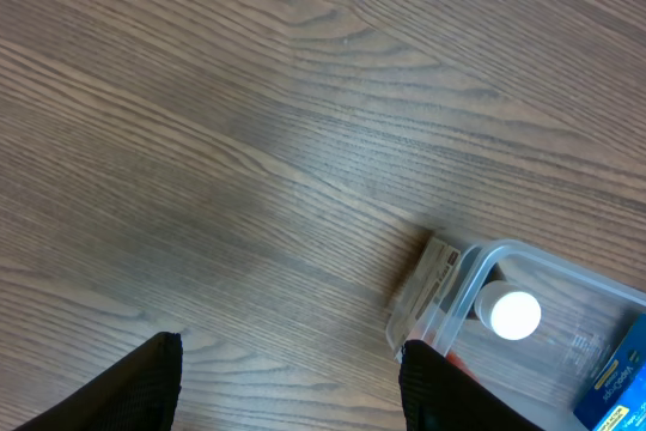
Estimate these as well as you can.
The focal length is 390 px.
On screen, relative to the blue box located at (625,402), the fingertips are higher.
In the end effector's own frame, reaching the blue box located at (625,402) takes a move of 28.5 centimeters to the right, 21.3 centimeters down and 15.4 centimeters forward.
